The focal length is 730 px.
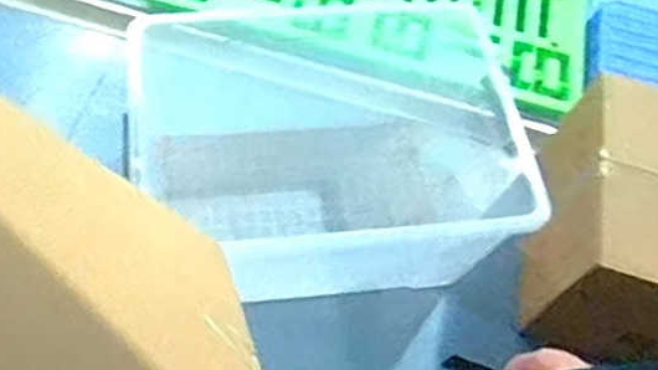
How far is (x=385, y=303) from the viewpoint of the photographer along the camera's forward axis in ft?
4.934

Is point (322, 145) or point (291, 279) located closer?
point (291, 279)

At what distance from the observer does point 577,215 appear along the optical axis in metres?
1.375

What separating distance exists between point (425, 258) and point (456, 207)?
0.918 feet

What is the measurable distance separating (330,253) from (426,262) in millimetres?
184

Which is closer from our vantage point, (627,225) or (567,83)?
(627,225)

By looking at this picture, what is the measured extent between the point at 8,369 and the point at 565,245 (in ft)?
3.390

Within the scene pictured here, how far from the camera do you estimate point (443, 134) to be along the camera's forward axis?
167.8 centimetres

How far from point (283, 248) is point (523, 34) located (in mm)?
796

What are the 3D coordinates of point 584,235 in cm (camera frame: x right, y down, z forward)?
(45.4, 8.5, 136.8)

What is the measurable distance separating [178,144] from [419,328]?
0.629 metres

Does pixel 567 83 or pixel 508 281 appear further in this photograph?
pixel 567 83

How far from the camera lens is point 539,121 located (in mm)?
1695

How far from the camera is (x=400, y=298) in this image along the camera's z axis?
1.496 m

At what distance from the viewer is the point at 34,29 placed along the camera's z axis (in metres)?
1.700

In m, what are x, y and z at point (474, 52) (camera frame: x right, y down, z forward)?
(0.307, -0.283, 1.549)

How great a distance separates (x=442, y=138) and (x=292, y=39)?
1.358 feet

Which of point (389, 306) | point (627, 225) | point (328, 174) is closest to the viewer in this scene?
point (627, 225)

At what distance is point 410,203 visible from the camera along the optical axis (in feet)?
5.562

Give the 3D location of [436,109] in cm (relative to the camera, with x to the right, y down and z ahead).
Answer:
(24.2, -17.4, 167.0)

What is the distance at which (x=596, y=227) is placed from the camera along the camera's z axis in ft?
4.486

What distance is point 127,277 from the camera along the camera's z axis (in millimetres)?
732

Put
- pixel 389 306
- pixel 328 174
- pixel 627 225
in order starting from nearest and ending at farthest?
pixel 627 225, pixel 389 306, pixel 328 174
